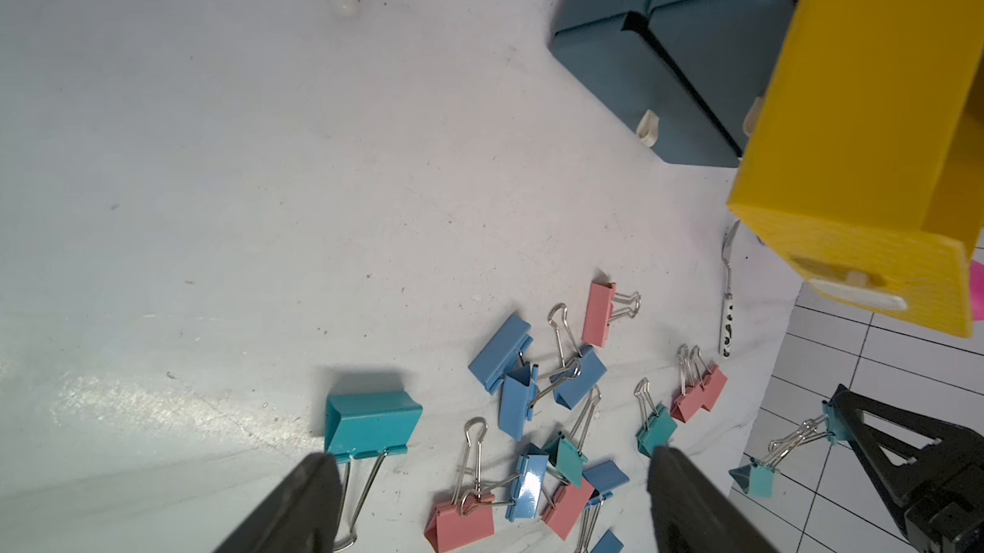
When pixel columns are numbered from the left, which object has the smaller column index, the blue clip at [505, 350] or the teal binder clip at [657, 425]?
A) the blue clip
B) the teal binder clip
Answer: A
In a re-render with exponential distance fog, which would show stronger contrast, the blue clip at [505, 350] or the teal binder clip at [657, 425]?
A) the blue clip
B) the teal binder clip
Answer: A
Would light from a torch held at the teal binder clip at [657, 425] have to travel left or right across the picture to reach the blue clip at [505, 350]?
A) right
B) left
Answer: B
